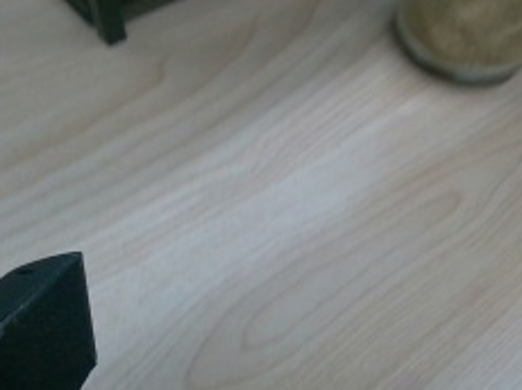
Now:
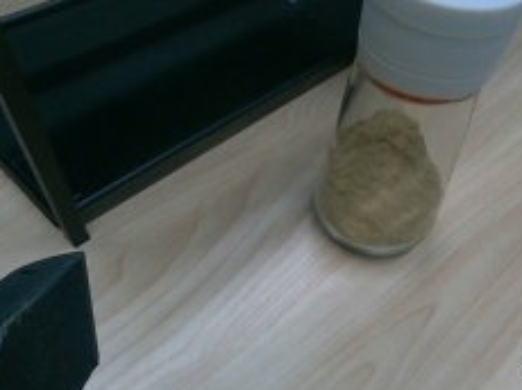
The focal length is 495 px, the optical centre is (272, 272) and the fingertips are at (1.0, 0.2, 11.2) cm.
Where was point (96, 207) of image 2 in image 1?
[137, 4]
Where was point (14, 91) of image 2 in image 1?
out of view
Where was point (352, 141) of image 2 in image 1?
out of view
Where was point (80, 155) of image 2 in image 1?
out of view
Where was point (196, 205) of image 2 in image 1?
[253, 15]
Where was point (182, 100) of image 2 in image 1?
out of view
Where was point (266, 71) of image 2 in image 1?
out of view
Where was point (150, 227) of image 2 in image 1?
[199, 33]
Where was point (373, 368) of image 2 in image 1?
[460, 197]
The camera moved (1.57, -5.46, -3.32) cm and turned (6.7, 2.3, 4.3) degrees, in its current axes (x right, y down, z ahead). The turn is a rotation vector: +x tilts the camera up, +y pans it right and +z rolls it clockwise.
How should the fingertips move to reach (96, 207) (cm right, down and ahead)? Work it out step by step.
In image 1: (137, 4)
Lens distortion: small
Corrected for the turn = (137, 4) rotated by (-6.7, -2.3, -4.3) degrees = (106, 83)
Shift in y = 83 - 207 = -124 px
Pixels from centre = 83 - 272 = -189 px
Depth = (focal length * move down - pixels from centre * move ahead) / shift = (495 * (-5.46) - (-189) * (-3.32)) / (-124) = (-2702.7 - 627.48) / (-124) = -3330.18 / (-124) = 26.9 cm
Right of the camera = (x - centre x) * depth / focal length = (96 - 272) * 26.9 / 495 = -9.6 cm
Down from the camera = (y - centre y) * depth / focal length = (207 - 272) * 26.9 / 495 = -3.5 cm
From the fingertips = (right, down, depth) - fingertips = (-9.6, -3.5, 26.9) - (1.0, 0.2, 11.2) = (-10.6, -3.7, 15.7) cm
Between the fingers? no
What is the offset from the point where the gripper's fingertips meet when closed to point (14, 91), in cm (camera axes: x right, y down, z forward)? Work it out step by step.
In image 1: out of view, so can't triangulate
Estimated depth ~ 17.6 cm
Right of the camera = (x - centre x) * depth / focal length = (14 - 272) * 17.6 / 495 = -9.2 cm
Down from the camera = (y - centre y) * depth / focal length = (91 - 272) * 17.6 / 495 = -6.4 cm
From the fingertips = (right, down, depth) - fingertips = (-9.2, -6.4, 17.6) - (1.0, 0.2, 11.2) = (-10.2, -6.6, 6.4) cm
Between the fingers? no
